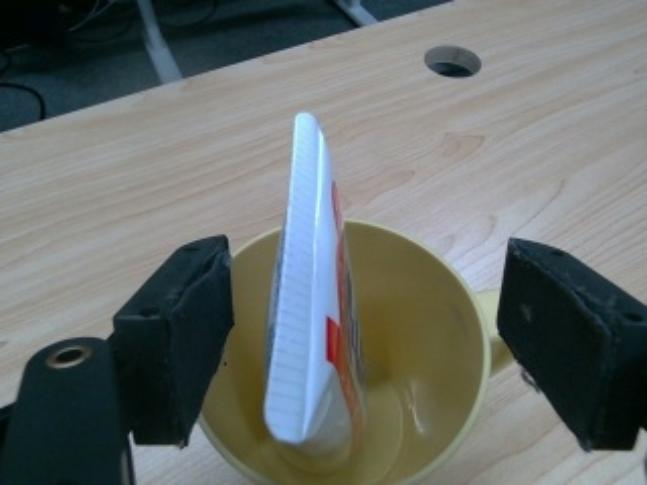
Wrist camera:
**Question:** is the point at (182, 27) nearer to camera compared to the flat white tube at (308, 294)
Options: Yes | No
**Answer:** No

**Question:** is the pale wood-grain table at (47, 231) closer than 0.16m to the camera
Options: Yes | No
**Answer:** No

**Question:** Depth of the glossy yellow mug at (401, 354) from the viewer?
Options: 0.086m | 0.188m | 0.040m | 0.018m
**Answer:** 0.188m

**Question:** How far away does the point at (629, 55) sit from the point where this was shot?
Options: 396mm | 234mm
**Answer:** 396mm

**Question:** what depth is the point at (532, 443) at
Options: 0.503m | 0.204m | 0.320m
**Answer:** 0.204m

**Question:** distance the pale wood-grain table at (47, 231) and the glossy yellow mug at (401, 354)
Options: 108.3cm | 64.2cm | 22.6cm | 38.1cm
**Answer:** 22.6cm

